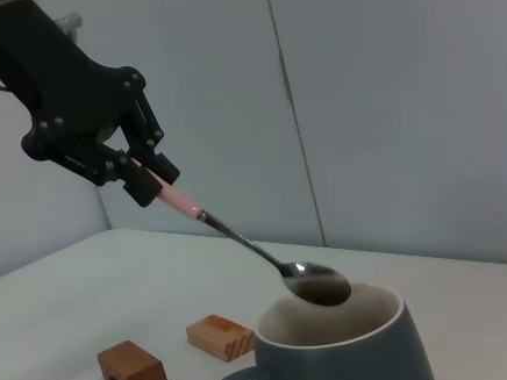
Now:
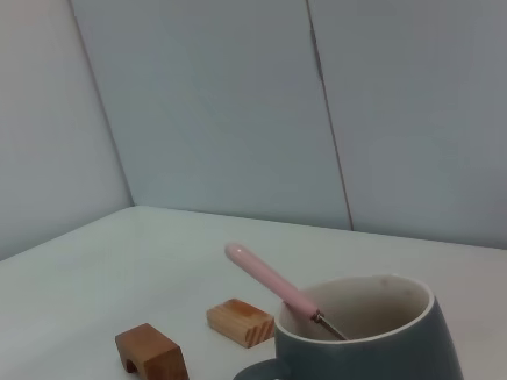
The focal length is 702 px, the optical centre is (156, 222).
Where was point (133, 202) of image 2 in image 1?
[109, 225]
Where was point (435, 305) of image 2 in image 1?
[405, 309]
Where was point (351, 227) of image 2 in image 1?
[324, 243]
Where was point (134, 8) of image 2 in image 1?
[107, 35]
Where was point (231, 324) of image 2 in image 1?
[211, 339]
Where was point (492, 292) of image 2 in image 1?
[460, 300]
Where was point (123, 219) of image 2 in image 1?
[101, 241]
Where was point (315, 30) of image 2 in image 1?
[283, 54]
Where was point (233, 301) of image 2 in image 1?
[211, 317]
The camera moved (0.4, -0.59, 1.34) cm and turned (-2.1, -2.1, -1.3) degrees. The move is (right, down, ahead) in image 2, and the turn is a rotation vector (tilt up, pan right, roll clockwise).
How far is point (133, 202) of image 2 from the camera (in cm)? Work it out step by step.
Same point in image 1: (109, 225)
Lens distortion: small
With the camera's turn undone = (109, 225) rotated by (2.1, 2.1, 1.3) degrees = (135, 199)
Disparity in y = 199 − 202 = -3 px, too small to triangulate
Depth by eye ≈ 106.9 cm
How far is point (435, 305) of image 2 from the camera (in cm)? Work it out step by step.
Same point in image 1: (405, 309)
Lens distortion: small
With the camera's turn undone = (405, 309) rotated by (2.1, 2.1, 1.3) degrees = (432, 290)
Disparity in y = 290 − 305 = -15 px
Pixels from centre = 290 − 222 = 68 px
Depth = (focal length × move down − pixels from centre × move ahead) / disparity = (702 × (-0.59) − 68 × 1.34) / (-15) = (-414.18 − 91.12) / (-15) = -505.3 / (-15) = 33.7 cm
